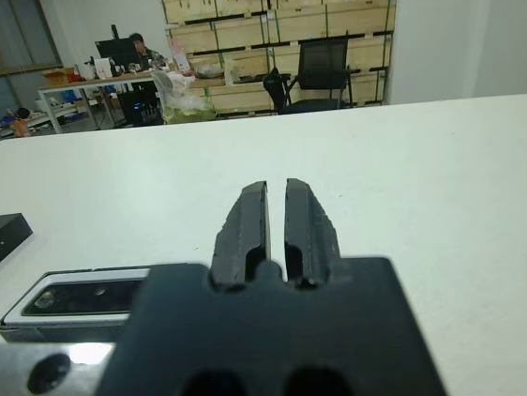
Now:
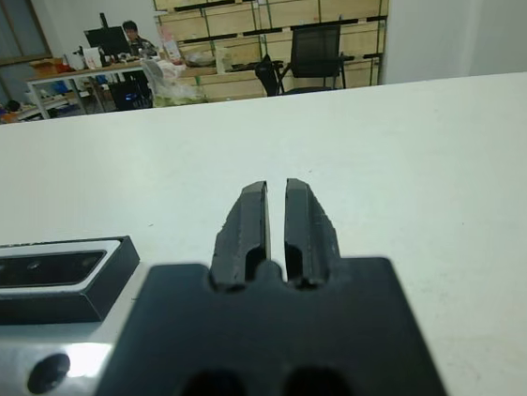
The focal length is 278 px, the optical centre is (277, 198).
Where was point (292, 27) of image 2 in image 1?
[299, 41]
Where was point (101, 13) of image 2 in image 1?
[113, 25]
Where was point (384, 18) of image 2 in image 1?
[391, 33]
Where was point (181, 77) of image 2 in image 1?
[190, 88]
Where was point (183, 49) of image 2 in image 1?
[192, 61]
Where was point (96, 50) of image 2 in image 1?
[106, 60]
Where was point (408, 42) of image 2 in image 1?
[414, 57]
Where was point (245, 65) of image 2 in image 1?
[252, 77]
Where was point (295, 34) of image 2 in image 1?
[303, 47]
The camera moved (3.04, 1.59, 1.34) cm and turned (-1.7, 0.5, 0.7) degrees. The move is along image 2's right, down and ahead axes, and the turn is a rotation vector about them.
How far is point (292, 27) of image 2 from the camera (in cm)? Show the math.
Match in image 1: (299, 41)
Lens distortion: small
With the camera's turn undone = (299, 41) rotated by (1.7, -0.5, -0.7) degrees = (295, 30)
Disparity in x = 295 - 292 = 3 px, too small to triangulate
Depth ≈ 244.6 cm
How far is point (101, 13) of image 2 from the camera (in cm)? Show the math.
Match in image 1: (113, 25)
Lens distortion: small
With the camera's turn undone = (113, 25) rotated by (1.7, -0.5, -0.7) degrees = (104, 14)
Disparity in x = 104 - 101 = 3 px, too small to triangulate
Depth ≈ 344.9 cm
